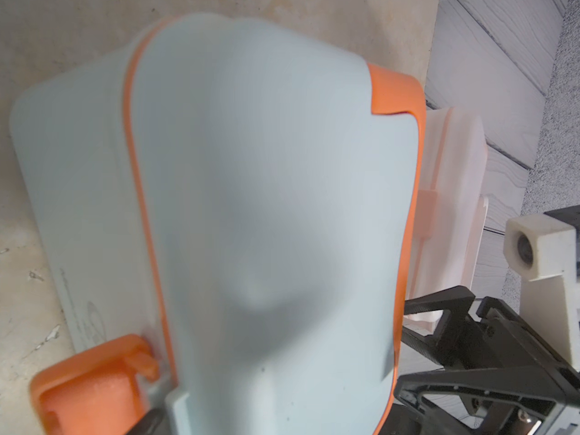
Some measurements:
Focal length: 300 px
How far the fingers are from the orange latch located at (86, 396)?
roughly 6.1 cm
